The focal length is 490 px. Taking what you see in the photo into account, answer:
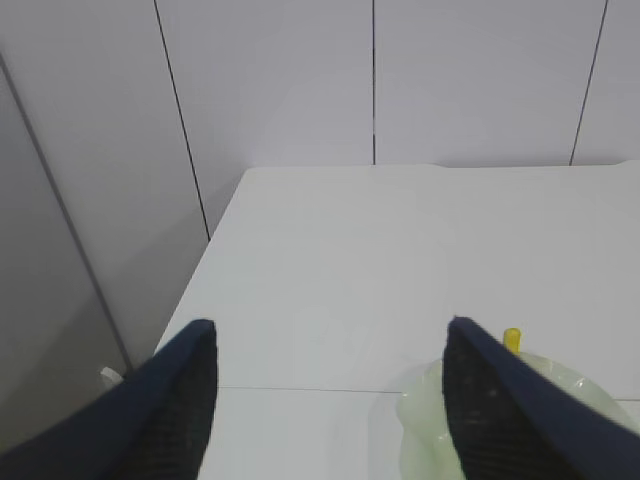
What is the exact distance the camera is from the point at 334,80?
3.181 ft

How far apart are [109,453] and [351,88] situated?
96.0cm

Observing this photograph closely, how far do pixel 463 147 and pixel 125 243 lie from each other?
0.837m

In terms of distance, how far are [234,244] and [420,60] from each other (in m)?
0.492

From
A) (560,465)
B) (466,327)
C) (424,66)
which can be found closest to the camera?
(560,465)

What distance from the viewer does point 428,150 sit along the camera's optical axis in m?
1.035

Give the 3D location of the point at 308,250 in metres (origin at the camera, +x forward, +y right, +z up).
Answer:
(0.801, -0.020, -0.045)

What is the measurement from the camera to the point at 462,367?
0.104 metres

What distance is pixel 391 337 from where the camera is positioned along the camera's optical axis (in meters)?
0.626

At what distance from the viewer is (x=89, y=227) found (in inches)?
47.94

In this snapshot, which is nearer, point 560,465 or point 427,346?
point 560,465

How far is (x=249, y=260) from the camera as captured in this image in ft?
2.578

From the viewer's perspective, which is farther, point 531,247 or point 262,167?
point 262,167

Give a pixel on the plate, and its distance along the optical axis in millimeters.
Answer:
(577,383), 491 millimeters

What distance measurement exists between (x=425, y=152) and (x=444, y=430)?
654mm

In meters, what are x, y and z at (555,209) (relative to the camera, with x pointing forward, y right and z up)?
(0.864, 0.410, 0.024)

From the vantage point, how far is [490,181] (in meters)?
0.967

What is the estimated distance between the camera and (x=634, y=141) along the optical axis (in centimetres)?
99.2
